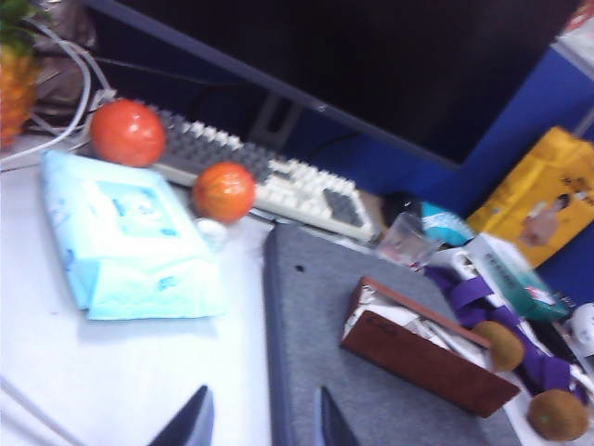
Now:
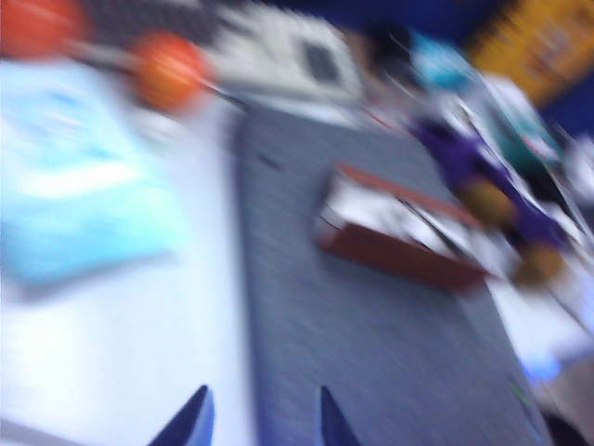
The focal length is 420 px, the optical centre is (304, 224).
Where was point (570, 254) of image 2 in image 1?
[585, 402]
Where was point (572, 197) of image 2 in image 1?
[580, 352]
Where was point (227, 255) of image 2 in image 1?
[256, 337]
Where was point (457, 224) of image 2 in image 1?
[469, 343]
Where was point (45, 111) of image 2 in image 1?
[133, 198]
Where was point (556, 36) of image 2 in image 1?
[547, 215]
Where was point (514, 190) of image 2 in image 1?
[522, 334]
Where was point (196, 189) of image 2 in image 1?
[234, 281]
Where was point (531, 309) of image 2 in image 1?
out of view
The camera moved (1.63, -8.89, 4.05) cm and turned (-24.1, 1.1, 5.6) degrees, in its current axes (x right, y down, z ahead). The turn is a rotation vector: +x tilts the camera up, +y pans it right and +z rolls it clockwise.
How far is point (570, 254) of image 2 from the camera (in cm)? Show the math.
Same point in image 1: (585, 402)
Lens distortion: small
With the camera's turn undone = (585, 402) rotated by (24.1, -1.1, -5.6) degrees = (562, 190)
Shift in y = 190 − 254 = -64 px
Pixels from centre = 190 − 224 = -34 px
Depth = (focal length × move down − pixels from centre × move ahead) / shift = (420 × (-8.89) − (-34) × 4.05) / (-64) = (-3733.8 − (-137.7)) / (-64) = -3596.1 / (-64) = 56.2 cm
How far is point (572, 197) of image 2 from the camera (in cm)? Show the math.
Same point in image 1: (580, 352)
Lens distortion: small
With the camera's turn undone = (580, 352) rotated by (24.1, -1.1, -5.6) degrees = (565, 145)
Shift in y = 145 − 197 = -52 px
Pixels from centre = 145 − 224 = -79 px
Depth = (focal length × move down − pixels from centre × move ahead) / shift = (420 × (-8.89) − (-79) × 4.05) / (-52) = (-3733.8 − (-319.95)) / (-52) = -3413.85 / (-52) = 65.7 cm
